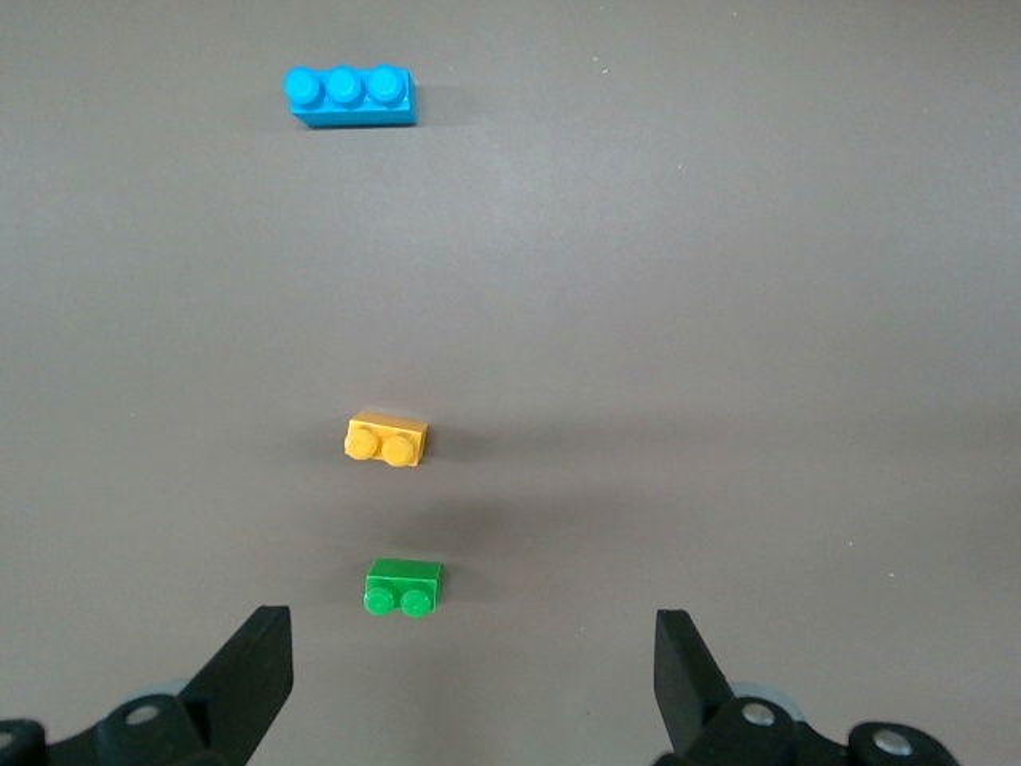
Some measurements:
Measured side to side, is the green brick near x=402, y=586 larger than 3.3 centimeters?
Yes.

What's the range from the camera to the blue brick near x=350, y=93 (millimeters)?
472 millimeters.

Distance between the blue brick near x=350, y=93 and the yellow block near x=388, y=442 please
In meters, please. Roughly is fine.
0.28 meters.

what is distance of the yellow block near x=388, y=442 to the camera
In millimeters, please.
512 millimeters.

